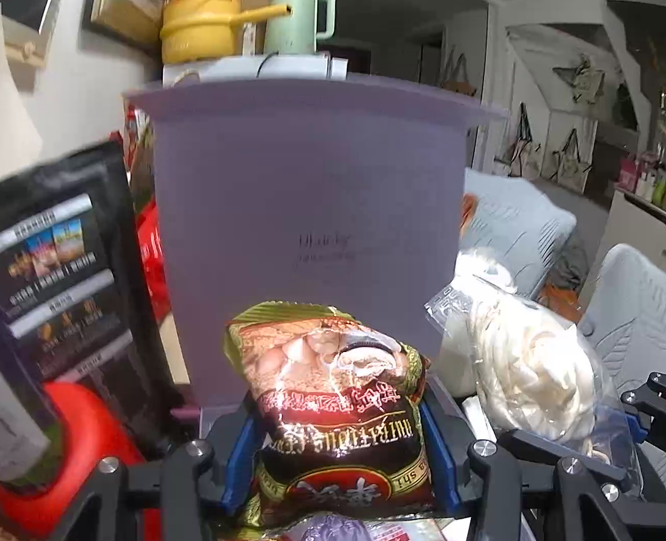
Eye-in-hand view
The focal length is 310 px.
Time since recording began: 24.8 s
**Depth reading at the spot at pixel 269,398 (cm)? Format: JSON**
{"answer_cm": 8.1}

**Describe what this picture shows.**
A robot gripper holds a shiny snack packet in front of a tall purple plastic container in a cluttered room, with other packages on both sides.

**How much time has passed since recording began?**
24.8 seconds

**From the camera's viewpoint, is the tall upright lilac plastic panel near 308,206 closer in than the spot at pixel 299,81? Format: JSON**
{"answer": false}

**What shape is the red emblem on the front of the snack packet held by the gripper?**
The red emblem is oval.

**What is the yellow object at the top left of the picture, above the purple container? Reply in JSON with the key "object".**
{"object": "yellow pot with a handle"}

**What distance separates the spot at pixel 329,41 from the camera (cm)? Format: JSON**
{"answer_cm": 293.8}

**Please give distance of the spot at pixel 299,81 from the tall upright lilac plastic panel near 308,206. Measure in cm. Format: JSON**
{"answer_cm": 8.4}

